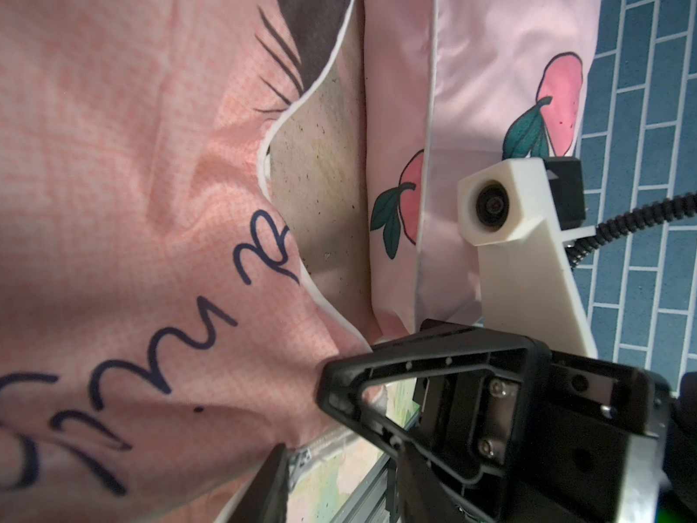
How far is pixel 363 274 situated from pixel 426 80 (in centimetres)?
11.7

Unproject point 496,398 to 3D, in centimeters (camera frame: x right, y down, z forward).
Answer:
(5.7, 4.9, 11.1)

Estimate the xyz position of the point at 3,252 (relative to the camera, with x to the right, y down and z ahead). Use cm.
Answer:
(-7.3, -0.2, 6.1)

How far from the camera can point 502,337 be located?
114 mm

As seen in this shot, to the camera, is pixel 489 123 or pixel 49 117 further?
pixel 489 123

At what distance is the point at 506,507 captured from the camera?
0.106 m

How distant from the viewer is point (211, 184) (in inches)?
3.65

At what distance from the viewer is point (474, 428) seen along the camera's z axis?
0.112 m

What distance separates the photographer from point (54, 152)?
6.4 cm

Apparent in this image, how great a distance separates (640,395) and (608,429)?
15 mm

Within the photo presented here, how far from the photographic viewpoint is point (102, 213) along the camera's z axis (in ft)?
0.240

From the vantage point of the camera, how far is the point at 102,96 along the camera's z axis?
67mm

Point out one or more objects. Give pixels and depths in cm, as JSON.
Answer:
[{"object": "small metal zipper slider", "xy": [299, 460], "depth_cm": 9.9}]

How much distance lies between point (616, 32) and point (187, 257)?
73.7cm

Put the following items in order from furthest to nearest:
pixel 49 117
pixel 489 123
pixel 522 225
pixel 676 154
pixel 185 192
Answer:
pixel 676 154 > pixel 489 123 > pixel 522 225 > pixel 185 192 > pixel 49 117

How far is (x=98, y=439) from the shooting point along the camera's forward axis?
71 millimetres

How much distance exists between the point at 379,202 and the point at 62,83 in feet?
0.480

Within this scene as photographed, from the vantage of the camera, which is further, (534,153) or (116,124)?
(534,153)
